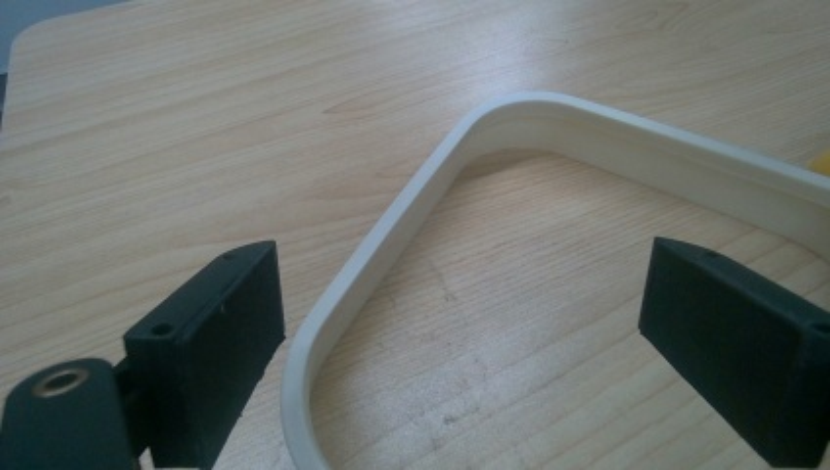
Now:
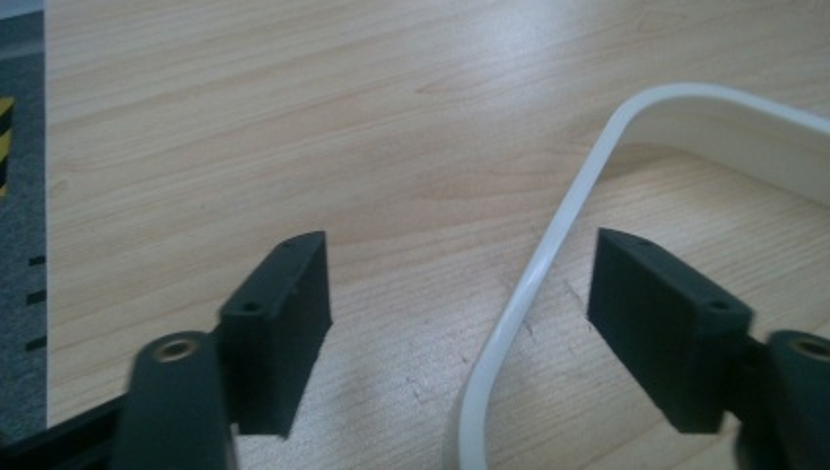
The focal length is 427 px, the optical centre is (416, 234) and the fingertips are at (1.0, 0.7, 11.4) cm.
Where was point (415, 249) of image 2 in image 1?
[304, 240]
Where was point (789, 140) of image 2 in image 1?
[619, 135]
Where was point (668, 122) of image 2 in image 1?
[525, 126]
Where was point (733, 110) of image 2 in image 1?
[569, 112]
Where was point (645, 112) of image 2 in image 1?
[487, 118]
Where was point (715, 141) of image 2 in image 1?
[568, 141]
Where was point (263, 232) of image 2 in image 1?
[176, 231]
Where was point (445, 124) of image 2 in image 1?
[344, 137]
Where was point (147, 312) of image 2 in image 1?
[67, 300]
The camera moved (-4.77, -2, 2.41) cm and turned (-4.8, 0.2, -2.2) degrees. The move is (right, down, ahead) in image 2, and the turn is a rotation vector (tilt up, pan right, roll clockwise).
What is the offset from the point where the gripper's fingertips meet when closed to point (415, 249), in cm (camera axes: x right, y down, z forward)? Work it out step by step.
Same point in image 1: (304, 240)
Lens distortion: small
With the camera's turn undone = (304, 240) rotated by (4.8, -0.2, 2.2) degrees = (303, 200)
Shift in x = 303 − 415 = -112 px
Pixels from centre = 303 − 416 = -113 px
Depth = (focal length × move right − pixels from centre × move ahead) ÷ shift = (427 × (-4.77) − (-113) × 2.41) ÷ (-112) = (-2036.79 − (-272.33)) ÷ (-112) = -1764.46 ÷ (-112) = 15.8 cm
Right of the camera = (x − centre x) × depth ÷ focal length = (415 − 416) × 15.8 ÷ 427 = 0.0 cm
Down from the camera = (y − centre y) × depth ÷ focal length = (249 − 234) × 15.8 ÷ 427 = 0.6 cm
Offset = (right, down, depth) − fingertips = (0.0, 0.6, 15.8) − (1.0, 0.7, 11.4) = (-1.0, -0.1, 4.4) cm
Between the fingers? no
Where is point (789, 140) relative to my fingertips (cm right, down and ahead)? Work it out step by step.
Same point in image 1: (619, 135)
Lens distortion: small
With the camera's turn undone = (619, 135) rotated by (4.8, -0.2, 2.2) degrees = (626, 105)
Shift in x = 626 − 789 = -163 px
Pixels from centre = 626 − 416 = 210 px
Depth = (focal length × move right − pixels from centre × move ahead) ÷ shift = (427 × (-4.77) − 210 × 2.41) ÷ (-163) = (-2036.79 − 506.1) ÷ (-163) = -2542.89 ÷ (-163) = 15.6 cm
Right of the camera ≈ 13.8 cm
Down from the camera ≈ -3.5 cm
Offset = (right, down, depth) − fingertips = (13.8, -3.5, 15.6) − (1.0, 0.7, 11.4) = (12.8, -4.2, 4.2) cm
Between the fingers? no
